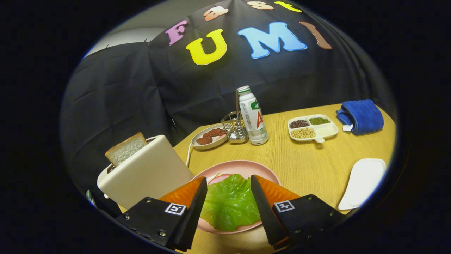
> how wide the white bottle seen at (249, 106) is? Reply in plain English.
I'd say 5.7 cm.
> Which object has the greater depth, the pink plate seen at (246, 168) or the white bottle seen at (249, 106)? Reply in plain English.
My answer is the white bottle.
